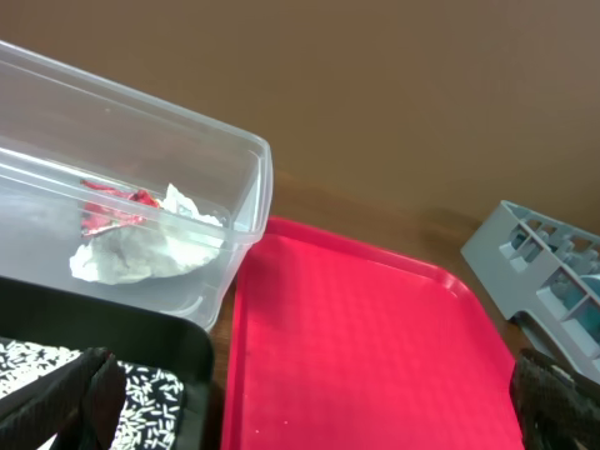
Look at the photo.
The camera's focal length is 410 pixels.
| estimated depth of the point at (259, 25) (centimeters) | 52 |
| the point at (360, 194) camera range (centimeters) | 66 |
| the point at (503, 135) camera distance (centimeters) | 62 |
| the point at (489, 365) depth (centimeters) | 41 |
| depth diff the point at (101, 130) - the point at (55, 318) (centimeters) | 14 |
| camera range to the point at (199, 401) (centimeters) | 25 |
